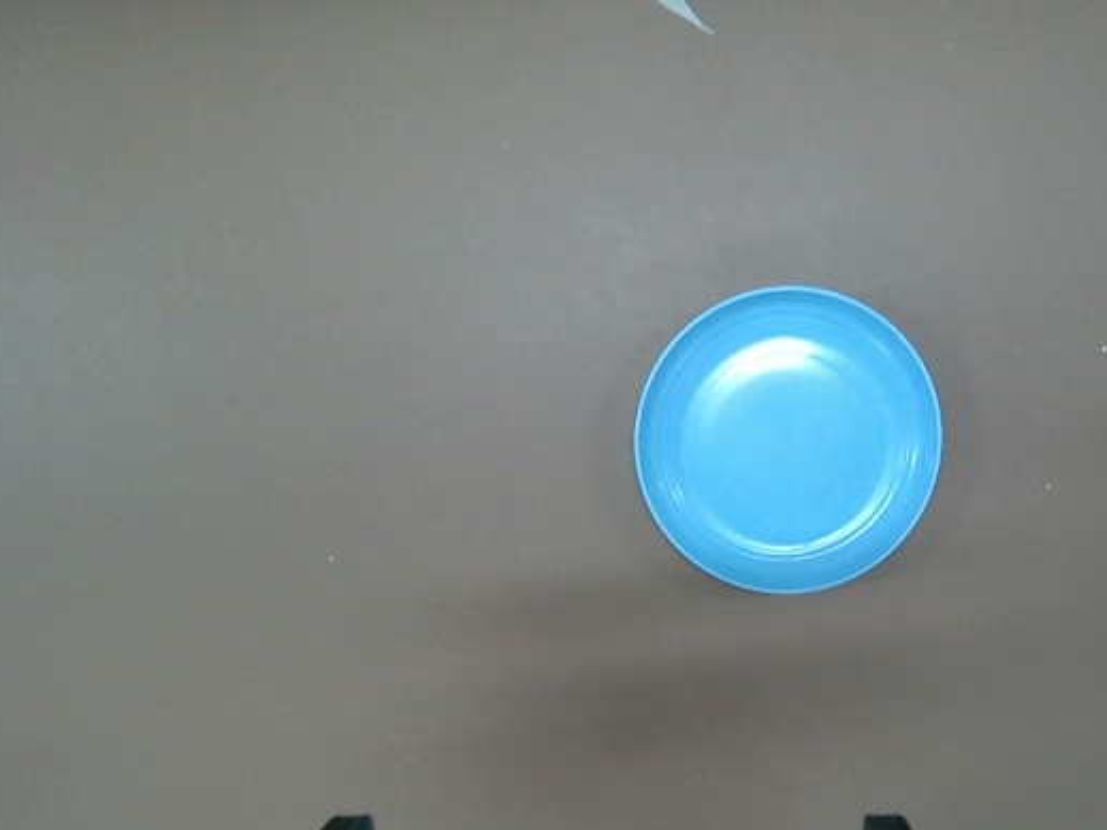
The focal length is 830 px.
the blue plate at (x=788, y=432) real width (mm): 195
